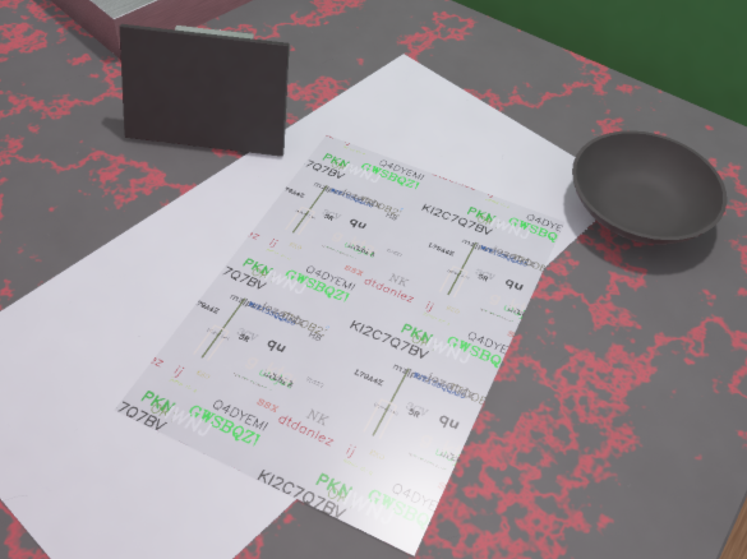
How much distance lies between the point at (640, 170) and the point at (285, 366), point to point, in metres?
0.34
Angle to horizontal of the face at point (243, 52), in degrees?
68
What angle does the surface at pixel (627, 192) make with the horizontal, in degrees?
0
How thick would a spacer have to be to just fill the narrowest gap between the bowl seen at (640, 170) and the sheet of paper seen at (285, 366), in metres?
0.02
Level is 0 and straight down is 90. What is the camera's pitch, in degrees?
51
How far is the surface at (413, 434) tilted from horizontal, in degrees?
0
